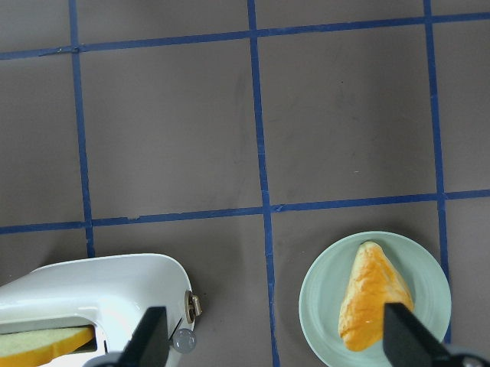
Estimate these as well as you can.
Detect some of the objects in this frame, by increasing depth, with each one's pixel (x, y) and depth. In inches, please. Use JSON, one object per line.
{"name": "yellow bread slice", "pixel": [36, 348], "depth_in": 10.9}
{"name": "white toaster", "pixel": [111, 295], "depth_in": 13.0}
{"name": "yellow bread slice", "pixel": [374, 281], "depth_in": 17.2}
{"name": "light green plate", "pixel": [325, 284], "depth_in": 18.7}

